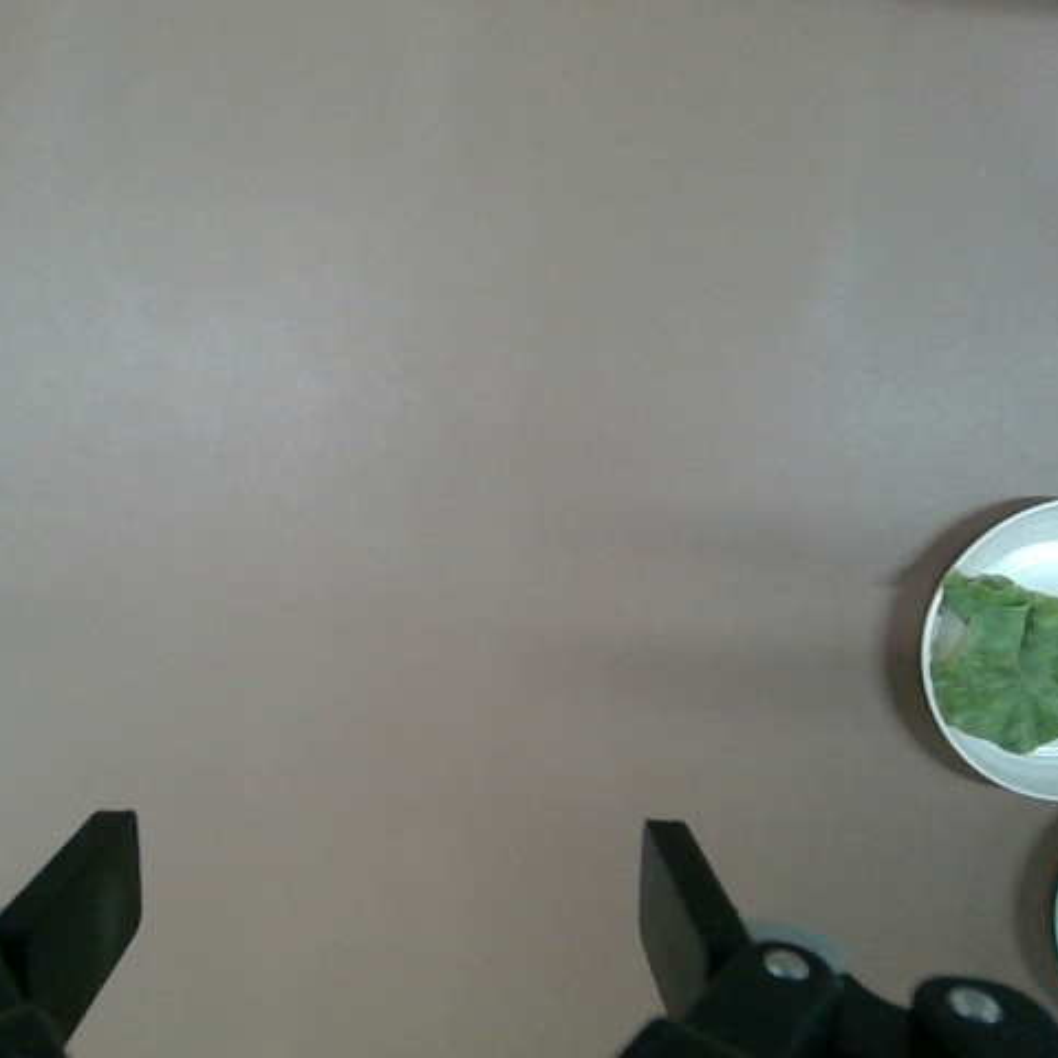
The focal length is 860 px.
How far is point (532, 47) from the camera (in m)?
0.539
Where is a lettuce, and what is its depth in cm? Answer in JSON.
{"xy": [1023, 682], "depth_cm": 55.0}
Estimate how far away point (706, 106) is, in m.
0.538
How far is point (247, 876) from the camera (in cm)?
60.9
